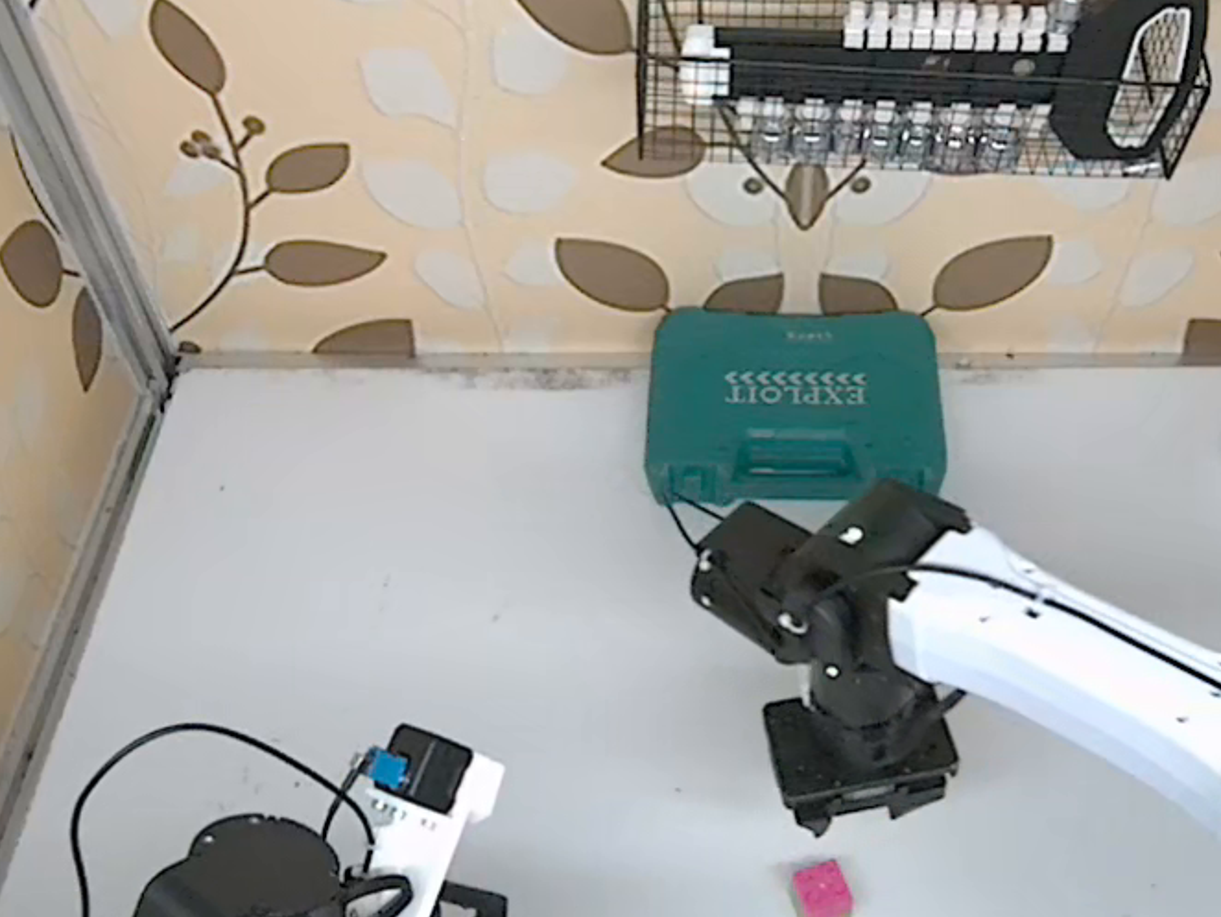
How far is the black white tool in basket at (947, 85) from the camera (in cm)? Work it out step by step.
Real size ≈ 11.2 cm
Endpoints: (944, 0), (950, 170)
Size in pixels = √((950 - 944)² + (170 - 0)²) = 170 px
Focal length ≈ 1360 px
Distance from the camera = focal length × real size / size in pixels = 1360 × 11.2 / 170 = 89.6 cm
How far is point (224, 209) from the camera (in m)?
1.14
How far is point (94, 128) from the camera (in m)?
1.08
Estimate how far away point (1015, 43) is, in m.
0.84
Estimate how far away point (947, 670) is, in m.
0.61
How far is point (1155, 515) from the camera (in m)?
1.12
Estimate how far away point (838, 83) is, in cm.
83.8
